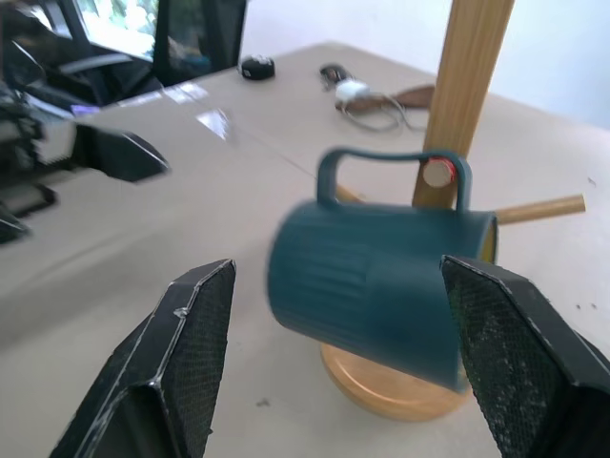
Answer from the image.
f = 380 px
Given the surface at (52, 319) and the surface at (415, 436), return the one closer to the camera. The surface at (415, 436)
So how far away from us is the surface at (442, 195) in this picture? About 195 millimetres
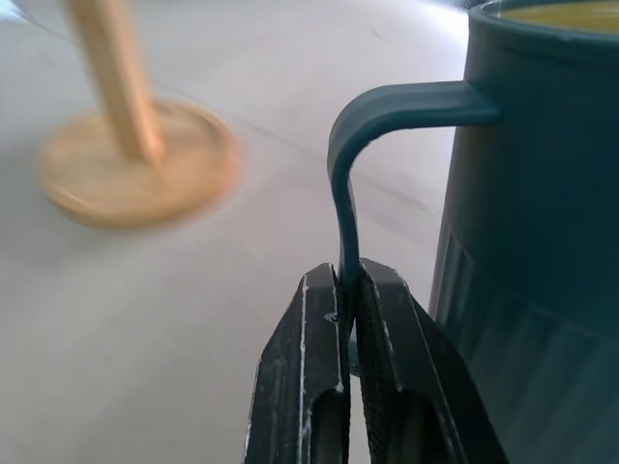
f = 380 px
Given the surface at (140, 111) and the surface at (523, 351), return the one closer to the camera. The surface at (523, 351)
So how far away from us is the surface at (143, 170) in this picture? About 233 millimetres
